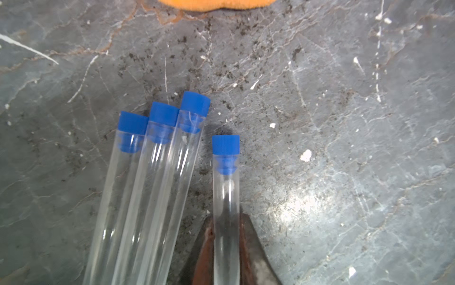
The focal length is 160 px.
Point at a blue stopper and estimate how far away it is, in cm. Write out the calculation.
Pixel: (195, 102)
Edge pixels: (182, 99), (208, 107)
Apparent size = sqrt((208 - 182)^2 + (107 - 99)^2) = 27 px
Actual size: about 1.5 cm
Depth = focal length * actual size / apparent size = 160 * 1.5 / 27 = 8.9 cm
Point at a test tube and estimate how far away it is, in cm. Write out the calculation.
Pixel: (124, 162)
Edge pixels: (101, 197), (128, 203)
Apparent size = sqrt((128 - 101)^2 + (203 - 197)^2) = 28 px
Actual size: about 1.7 cm
Depth = focal length * actual size / apparent size = 160 * 1.7 / 28 = 9.7 cm
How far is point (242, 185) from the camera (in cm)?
9.8
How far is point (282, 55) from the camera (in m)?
0.10
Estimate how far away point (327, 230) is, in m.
0.10
